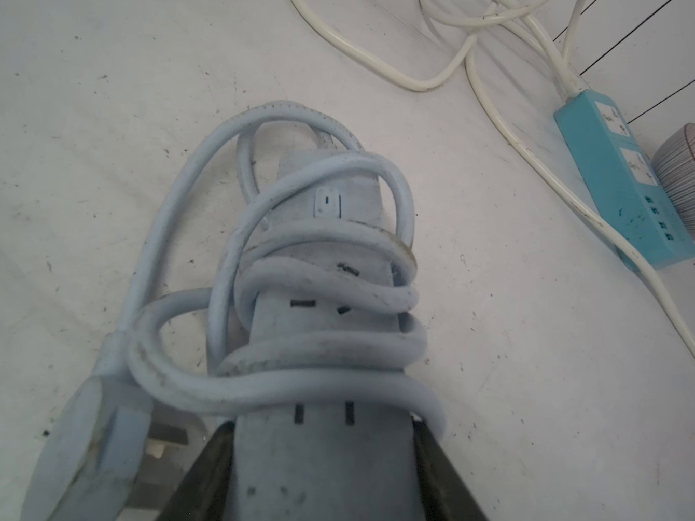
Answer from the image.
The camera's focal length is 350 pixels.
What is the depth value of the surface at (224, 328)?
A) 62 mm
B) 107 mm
B

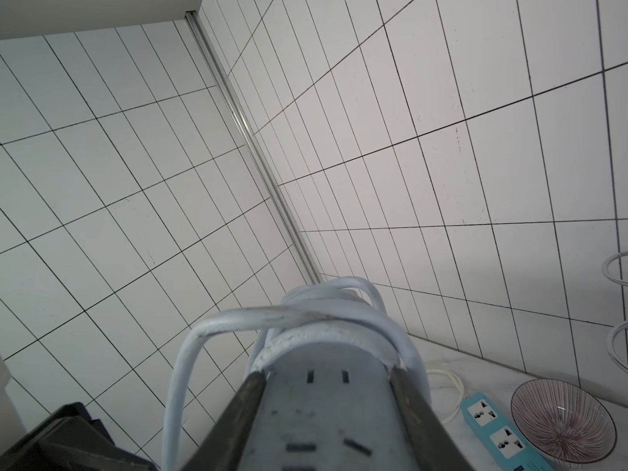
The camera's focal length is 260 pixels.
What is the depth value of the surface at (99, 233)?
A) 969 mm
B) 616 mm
B

